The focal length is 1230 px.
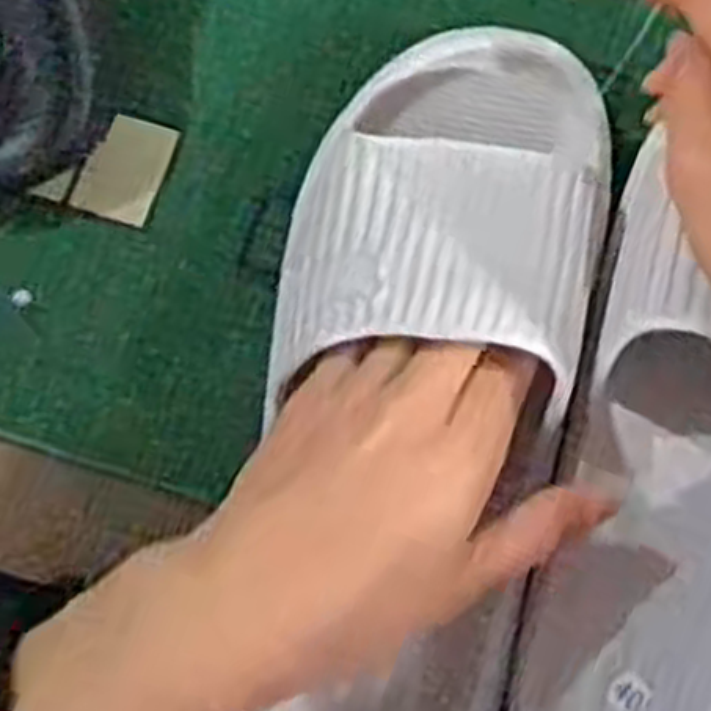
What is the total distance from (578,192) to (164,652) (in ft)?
0.629

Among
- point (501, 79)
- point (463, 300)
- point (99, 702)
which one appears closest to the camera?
point (99, 702)

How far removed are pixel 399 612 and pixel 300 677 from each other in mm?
32

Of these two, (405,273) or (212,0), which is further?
(212,0)

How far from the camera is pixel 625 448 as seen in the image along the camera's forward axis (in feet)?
1.362

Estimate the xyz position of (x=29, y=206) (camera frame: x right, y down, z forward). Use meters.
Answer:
(-0.118, -0.055, 0.465)

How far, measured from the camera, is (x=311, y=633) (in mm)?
355

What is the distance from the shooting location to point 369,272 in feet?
1.287

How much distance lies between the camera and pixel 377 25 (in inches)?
18.59

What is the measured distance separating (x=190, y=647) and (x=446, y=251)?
0.449 feet

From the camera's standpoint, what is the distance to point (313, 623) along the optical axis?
0.355m

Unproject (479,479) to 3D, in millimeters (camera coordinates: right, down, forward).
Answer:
(37, 37, 371)

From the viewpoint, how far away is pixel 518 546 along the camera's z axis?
37.0 cm

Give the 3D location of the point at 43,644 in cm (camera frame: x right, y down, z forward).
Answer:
(-8.3, 7.7, 35.3)

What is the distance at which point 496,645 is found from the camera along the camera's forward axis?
1.330 feet

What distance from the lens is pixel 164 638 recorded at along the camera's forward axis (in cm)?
34.8

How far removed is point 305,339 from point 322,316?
0.40 inches

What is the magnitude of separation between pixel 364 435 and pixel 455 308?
4.9 centimetres

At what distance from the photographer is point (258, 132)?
0.468m

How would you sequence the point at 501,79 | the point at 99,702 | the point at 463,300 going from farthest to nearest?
the point at 501,79, the point at 463,300, the point at 99,702

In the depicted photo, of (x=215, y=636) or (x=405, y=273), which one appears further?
(x=405, y=273)

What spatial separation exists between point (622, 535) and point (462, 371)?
0.268 feet
